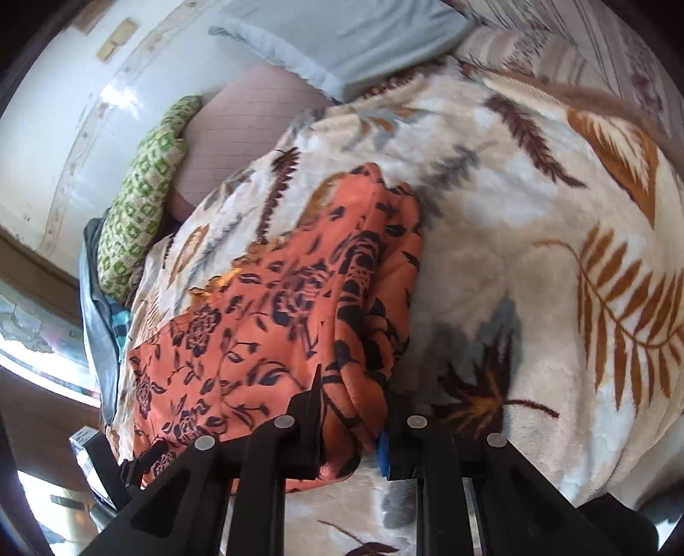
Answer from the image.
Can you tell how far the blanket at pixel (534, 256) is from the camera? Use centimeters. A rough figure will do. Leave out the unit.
15
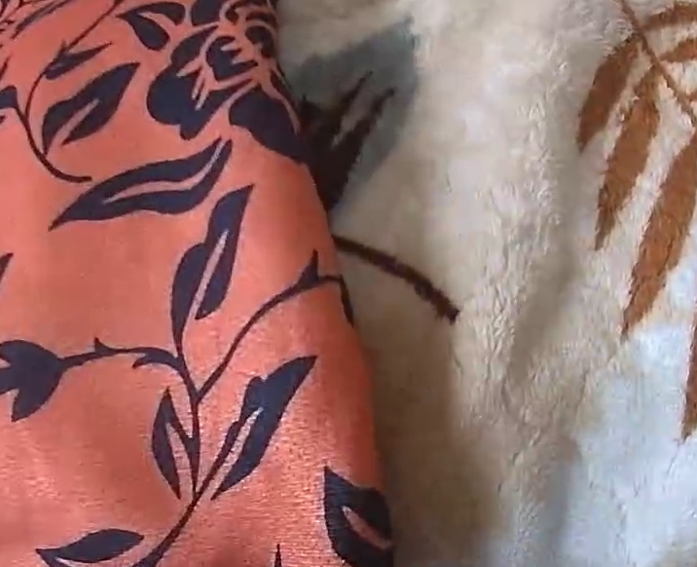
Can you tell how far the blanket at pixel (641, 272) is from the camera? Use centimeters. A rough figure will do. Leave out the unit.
12
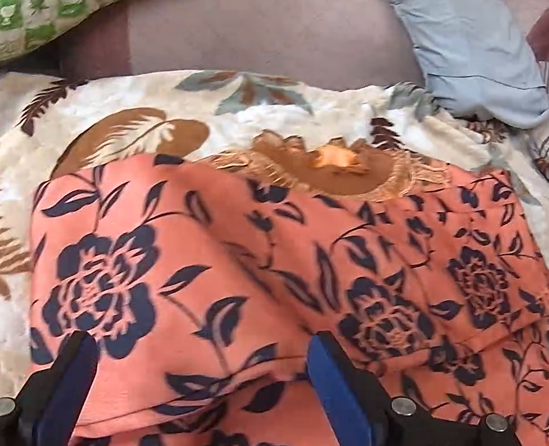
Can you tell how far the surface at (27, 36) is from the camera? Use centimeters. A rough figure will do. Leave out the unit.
28
